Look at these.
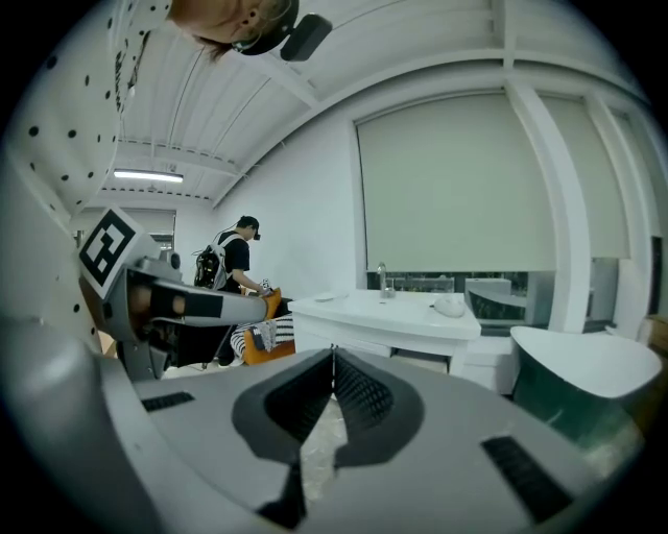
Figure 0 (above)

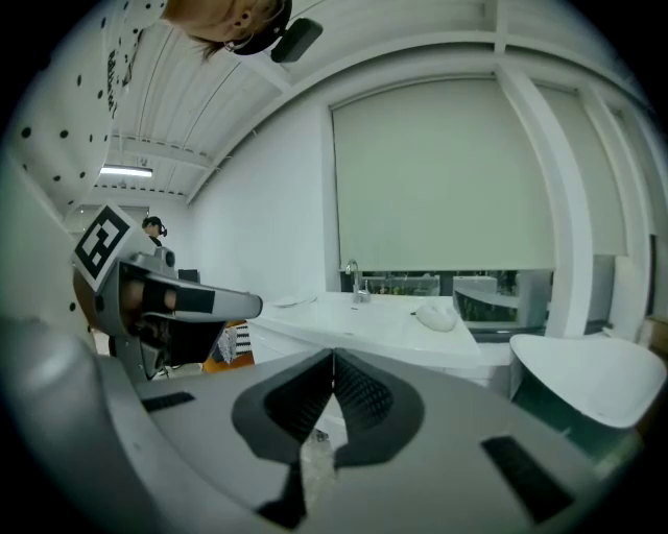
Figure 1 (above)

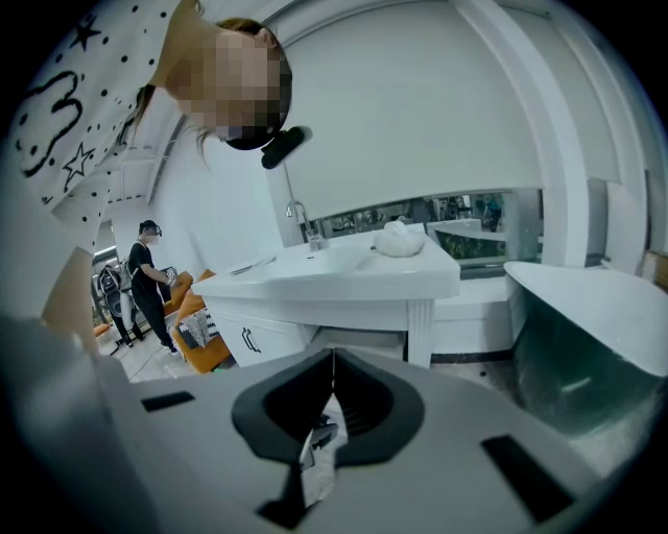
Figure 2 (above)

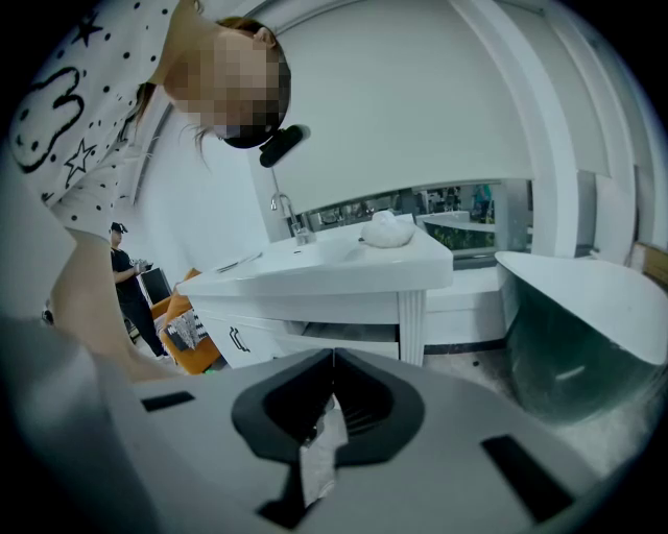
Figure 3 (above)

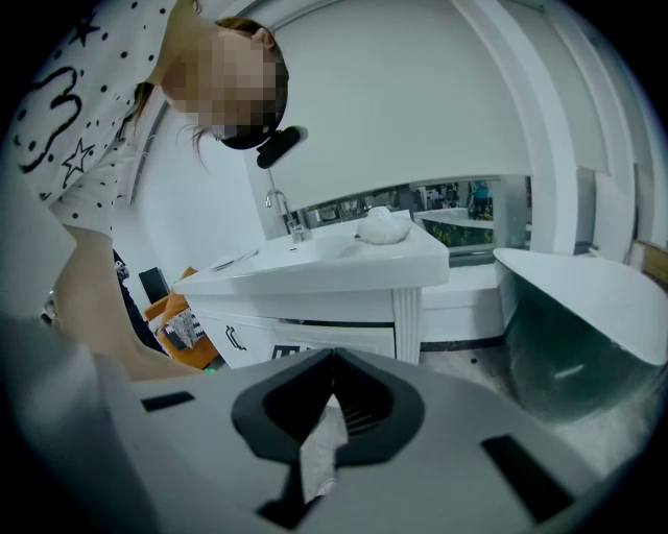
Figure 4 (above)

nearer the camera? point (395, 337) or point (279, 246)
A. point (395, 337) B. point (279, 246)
A.
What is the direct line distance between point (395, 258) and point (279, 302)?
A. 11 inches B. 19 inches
A.
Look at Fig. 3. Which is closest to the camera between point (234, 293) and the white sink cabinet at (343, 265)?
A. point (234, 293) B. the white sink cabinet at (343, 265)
B.
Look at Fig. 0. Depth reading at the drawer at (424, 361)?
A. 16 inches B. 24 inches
B.
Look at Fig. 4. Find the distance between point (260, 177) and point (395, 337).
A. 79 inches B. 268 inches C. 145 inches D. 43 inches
D.
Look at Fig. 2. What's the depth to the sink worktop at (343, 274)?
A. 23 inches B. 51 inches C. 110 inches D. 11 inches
D.
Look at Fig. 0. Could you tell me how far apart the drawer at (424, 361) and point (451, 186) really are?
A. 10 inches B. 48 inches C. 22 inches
B.
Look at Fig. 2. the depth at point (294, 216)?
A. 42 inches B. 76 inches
A.
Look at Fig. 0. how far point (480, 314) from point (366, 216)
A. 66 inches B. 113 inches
A.
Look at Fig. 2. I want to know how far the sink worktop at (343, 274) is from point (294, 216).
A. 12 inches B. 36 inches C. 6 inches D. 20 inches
B.
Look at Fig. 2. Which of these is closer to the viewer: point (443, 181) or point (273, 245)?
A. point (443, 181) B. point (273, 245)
A.
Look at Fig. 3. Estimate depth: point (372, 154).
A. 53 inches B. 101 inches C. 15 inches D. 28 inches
D.
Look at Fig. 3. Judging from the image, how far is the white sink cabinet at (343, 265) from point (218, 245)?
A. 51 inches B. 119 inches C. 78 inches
A.
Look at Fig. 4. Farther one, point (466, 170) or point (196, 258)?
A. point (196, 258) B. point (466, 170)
A.
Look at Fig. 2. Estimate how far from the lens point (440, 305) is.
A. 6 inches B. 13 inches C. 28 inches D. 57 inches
C.
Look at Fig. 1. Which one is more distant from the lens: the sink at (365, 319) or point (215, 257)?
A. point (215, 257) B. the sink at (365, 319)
A.
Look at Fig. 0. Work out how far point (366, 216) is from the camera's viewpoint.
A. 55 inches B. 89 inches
A.
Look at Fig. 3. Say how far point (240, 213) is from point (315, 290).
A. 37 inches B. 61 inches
A.
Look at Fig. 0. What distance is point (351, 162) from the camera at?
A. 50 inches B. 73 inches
A.
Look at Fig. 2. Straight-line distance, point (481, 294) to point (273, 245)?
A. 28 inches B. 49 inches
B.
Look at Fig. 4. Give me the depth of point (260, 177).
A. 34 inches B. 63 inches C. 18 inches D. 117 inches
A.
